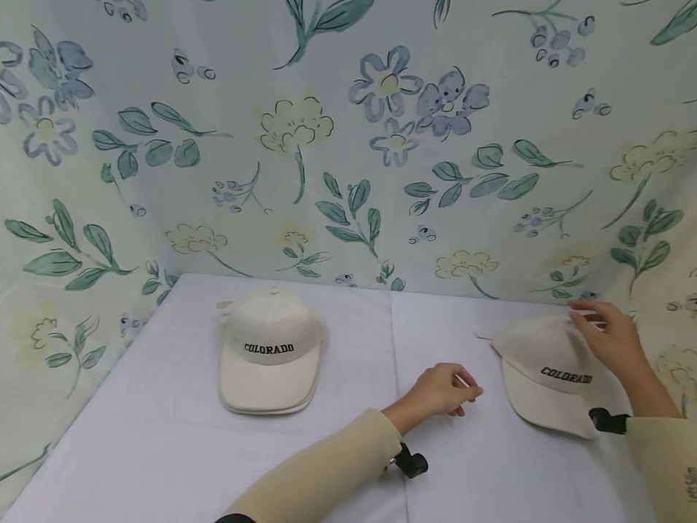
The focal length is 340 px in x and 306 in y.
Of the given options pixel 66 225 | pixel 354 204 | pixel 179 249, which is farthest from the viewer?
pixel 179 249

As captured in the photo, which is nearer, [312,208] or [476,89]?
[476,89]

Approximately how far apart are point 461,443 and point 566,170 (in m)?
0.55

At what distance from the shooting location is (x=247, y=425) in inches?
22.01

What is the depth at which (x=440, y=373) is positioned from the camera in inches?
21.01

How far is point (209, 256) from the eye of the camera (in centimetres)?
77.2

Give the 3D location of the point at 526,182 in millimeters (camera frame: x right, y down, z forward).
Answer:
(315, -156, 607)

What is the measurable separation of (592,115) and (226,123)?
1.884ft

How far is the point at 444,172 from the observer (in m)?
0.61

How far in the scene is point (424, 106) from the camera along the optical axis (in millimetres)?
529

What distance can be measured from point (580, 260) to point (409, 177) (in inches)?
16.84

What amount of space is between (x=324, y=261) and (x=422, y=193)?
0.897 feet

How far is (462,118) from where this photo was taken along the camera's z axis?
538 mm

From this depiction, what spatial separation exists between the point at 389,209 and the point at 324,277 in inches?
9.67

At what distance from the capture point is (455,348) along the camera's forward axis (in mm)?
707

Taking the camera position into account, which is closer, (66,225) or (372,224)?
(66,225)

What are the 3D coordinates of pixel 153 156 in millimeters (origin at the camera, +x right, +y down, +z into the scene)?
(-349, -208, 605)

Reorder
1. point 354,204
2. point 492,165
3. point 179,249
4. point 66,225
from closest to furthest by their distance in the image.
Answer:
1. point 66,225
2. point 492,165
3. point 354,204
4. point 179,249

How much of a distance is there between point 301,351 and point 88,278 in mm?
366

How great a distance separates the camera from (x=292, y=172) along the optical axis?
605 mm

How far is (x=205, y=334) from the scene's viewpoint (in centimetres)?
67.2

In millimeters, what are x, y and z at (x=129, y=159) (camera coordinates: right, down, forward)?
(-394, -203, 606)

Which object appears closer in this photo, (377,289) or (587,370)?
(587,370)
